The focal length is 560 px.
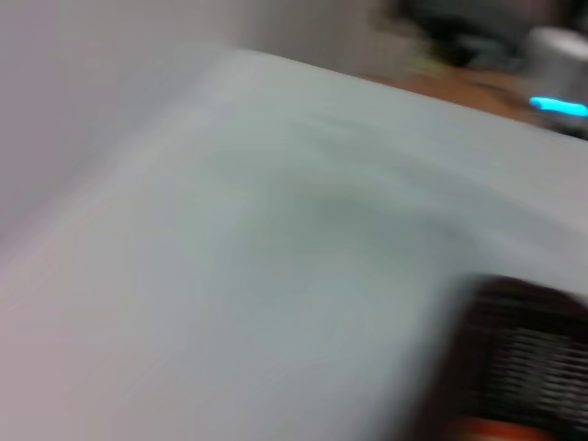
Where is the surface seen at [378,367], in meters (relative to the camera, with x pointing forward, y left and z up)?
(0.514, -0.083, -0.132)

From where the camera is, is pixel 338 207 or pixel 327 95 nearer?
pixel 338 207

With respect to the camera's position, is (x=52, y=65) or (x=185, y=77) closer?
(x=52, y=65)

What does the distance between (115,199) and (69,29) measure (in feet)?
0.63

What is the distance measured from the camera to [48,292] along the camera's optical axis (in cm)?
55.3

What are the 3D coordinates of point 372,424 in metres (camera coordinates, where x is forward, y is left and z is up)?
(0.471, -0.071, -0.169)

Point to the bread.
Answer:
(496,428)

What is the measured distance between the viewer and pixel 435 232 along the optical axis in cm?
64.7

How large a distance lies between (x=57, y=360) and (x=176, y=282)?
0.432 feet

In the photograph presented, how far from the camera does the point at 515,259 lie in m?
0.61

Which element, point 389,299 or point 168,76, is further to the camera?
point 168,76

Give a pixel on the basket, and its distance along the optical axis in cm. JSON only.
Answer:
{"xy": [524, 353], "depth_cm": 50.1}

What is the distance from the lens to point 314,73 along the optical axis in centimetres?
90.6

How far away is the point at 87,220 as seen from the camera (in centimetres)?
63.2

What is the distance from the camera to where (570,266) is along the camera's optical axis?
0.60m

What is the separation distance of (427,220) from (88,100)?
40.8cm

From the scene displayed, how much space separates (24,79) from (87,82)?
0.284 ft

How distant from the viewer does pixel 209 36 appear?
819mm

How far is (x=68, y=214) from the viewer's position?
0.62 m
